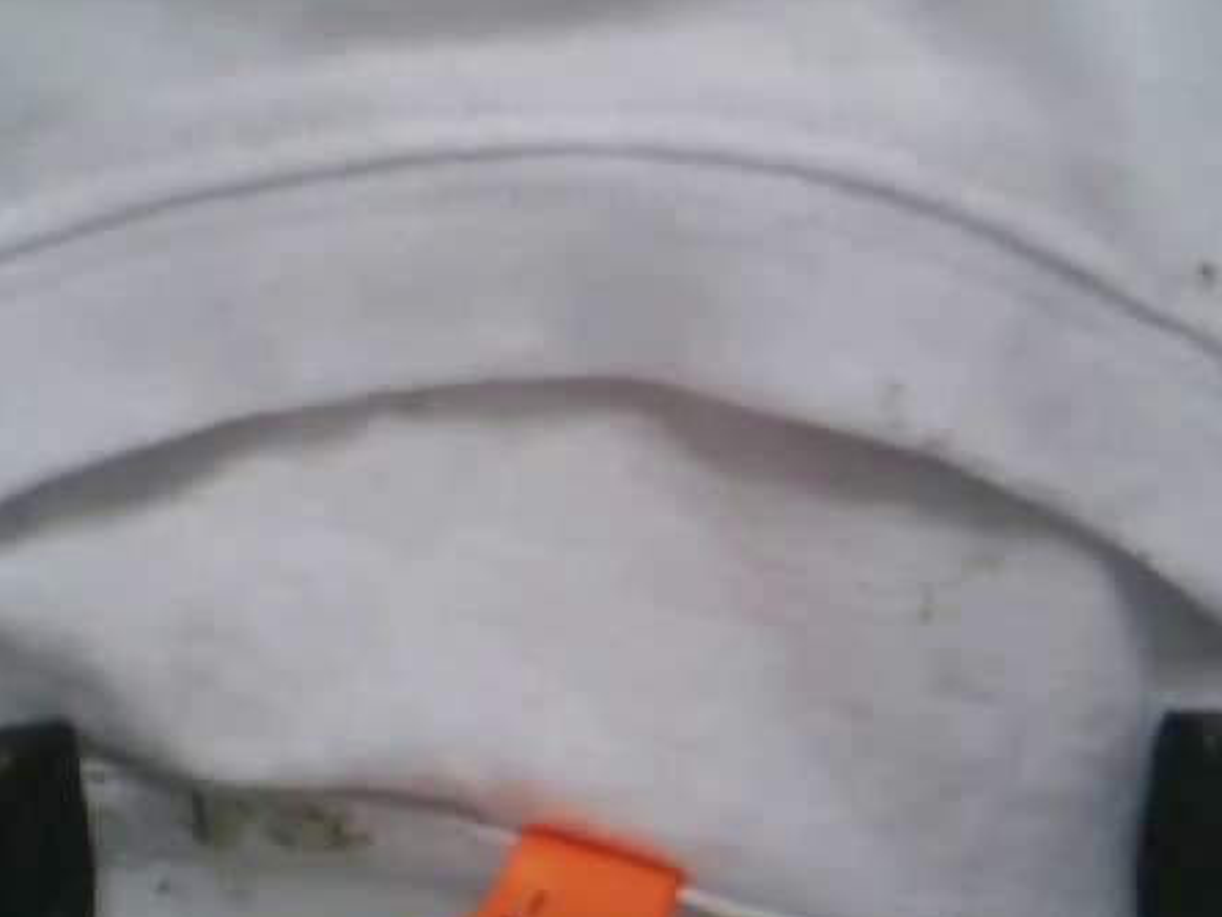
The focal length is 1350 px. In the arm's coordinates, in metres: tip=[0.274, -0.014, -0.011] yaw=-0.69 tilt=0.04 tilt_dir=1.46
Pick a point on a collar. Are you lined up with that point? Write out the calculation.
Collar: at (611, 597)
Going straight down, the gripper lands at: (623, 815)
Offset right in the image ≈ -0.002 m
Offset up in the image ≈ 0.021 m
Image right, in the arm's axes = (cos(yaw), sin(yaw)) = (cos(-0.69), sin(-0.69)) = (0.771, -0.637)
Image up, in the arm's axes = (-sin(yaw), cos(yaw)) = (0.637, 0.771)
Move = offset right × image right + offset up × image up = -0.002 × (0.771, -0.637) + 0.021 × (0.637, 0.771) = (0.012, 0.017) m
Goal = tip + move = (0.274, -0.014) + (0.012, 0.017) = (0.286, 0.003) m
Length of the move = √(0.012² + 0.017²) = 0.021 m
Lined up (within 0.02 m)? 0.021 ≥ 0.02, so no
